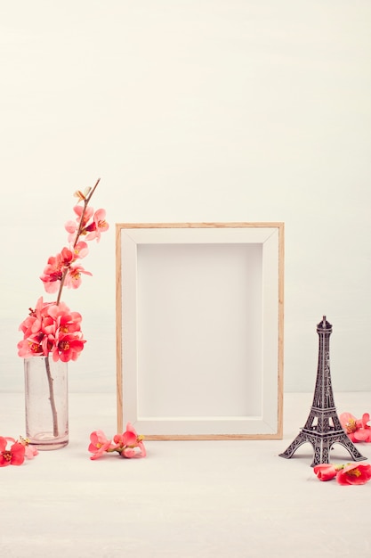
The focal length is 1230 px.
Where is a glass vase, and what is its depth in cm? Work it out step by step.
Location: (46, 402)
Endpoints: (44, 356), (49, 448)
Apparent size = √((49 - 44)² + (448 - 356)²) = 92 px
Actual size ≈ 8.8 cm
Distance = focal length × actual size / apparent size = 1230 × 8.8 / 92 = 117.7 cm
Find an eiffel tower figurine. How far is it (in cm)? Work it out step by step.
Location: (322, 410)
Endpoints: (322, 462), (324, 315)
Apparent size = √((324 - 322)² + (462 - 315)²) = 147 px
Actual size ≈ 13.1 cm
Distance = focal length × actual size / apparent size = 1230 × 13.1 / 147 = 109.6 cm
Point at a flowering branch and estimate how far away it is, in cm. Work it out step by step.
Location: (57, 314)
Endpoints: (53, 433), (98, 178)
Apparent size = √((98 - 53)² + (433 - 178)²) = 259 px
Actual size ≈ 24.2 cm
Distance = focal length × actual size / apparent size = 1230 × 24.2 / 259 = 114.9 cm
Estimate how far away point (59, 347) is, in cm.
114.2
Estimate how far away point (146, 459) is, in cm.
111.1
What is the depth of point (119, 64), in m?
1.432
